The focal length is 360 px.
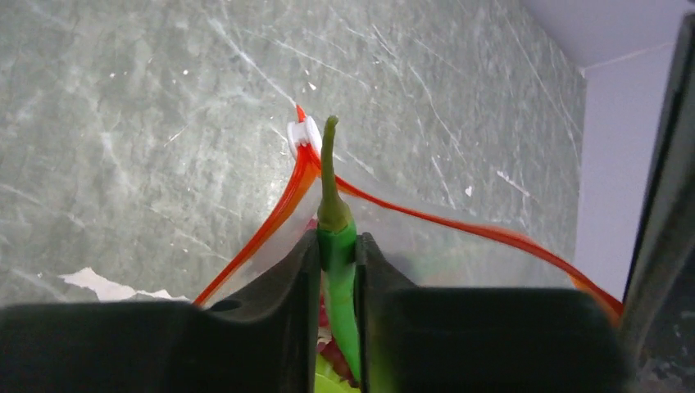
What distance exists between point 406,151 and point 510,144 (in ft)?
0.63

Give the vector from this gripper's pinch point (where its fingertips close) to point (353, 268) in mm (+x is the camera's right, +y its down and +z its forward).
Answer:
(6, 10, -9)

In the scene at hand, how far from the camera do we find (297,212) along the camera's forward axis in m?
0.29

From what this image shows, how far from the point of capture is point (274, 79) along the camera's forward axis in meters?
0.29

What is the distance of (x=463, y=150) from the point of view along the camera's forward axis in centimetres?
41.8

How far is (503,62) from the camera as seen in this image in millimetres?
487

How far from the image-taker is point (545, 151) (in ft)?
1.73

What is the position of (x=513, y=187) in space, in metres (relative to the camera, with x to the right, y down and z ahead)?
(0.212, -0.010, 0.472)

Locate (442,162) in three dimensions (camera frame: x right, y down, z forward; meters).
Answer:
(0.098, -0.036, 0.395)

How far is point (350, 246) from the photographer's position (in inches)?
5.30

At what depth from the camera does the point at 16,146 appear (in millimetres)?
195

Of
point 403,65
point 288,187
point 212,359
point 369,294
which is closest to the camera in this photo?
point 212,359

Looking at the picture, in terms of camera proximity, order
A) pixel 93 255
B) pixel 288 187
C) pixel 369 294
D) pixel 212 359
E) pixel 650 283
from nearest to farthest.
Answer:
1. pixel 212 359
2. pixel 650 283
3. pixel 369 294
4. pixel 93 255
5. pixel 288 187

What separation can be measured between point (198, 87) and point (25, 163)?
0.11 meters

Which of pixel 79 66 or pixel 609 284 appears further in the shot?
pixel 609 284

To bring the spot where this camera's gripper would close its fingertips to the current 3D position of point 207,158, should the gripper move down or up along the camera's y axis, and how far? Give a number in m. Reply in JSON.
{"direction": "up", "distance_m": 0.045}

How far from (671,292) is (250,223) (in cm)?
24.4

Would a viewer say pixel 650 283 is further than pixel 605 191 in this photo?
No

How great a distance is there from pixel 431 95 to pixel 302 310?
13.96 inches

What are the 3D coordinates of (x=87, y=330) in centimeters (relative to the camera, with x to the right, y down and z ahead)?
(-2.4, 1.2, 3.2)

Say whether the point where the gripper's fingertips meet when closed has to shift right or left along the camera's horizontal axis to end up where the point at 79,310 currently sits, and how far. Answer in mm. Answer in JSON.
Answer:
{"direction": "left", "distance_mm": 20}

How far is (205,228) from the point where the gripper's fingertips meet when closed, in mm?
139

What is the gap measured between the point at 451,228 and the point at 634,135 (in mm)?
390

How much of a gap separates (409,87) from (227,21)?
0.621 feet

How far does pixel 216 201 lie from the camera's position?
0.833 ft

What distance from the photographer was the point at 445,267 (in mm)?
382
